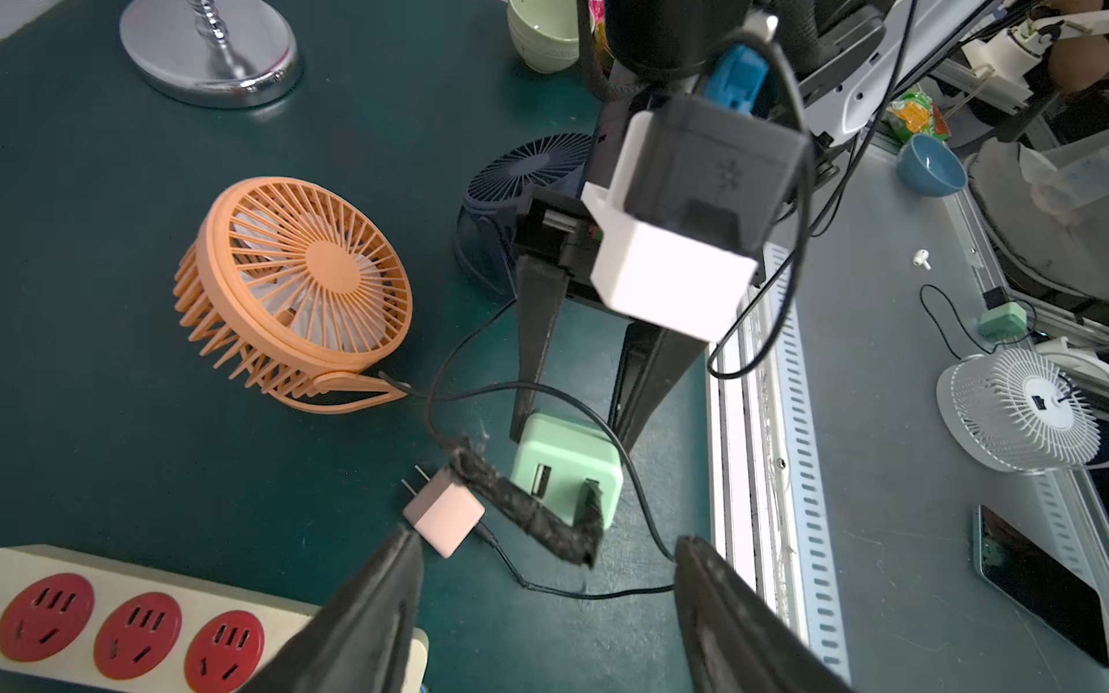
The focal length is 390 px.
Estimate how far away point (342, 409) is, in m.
0.298
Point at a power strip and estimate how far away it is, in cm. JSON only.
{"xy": [205, 600], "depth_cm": 22.2}
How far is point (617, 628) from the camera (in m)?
0.302
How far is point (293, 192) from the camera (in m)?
0.256
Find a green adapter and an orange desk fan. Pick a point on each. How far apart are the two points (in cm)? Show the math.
Green adapter: at (564, 453), depth ≈ 14.4 cm
Orange desk fan: at (290, 290), depth ≈ 22.7 cm
Difference across the image ≈ 17.0 cm
Depth difference = 22.7 − 14.4 = 8.3 cm
Straight-line distance = √(difference across the image² + depth difference²) = √(17.0² + 8.3²) = 18.9 cm
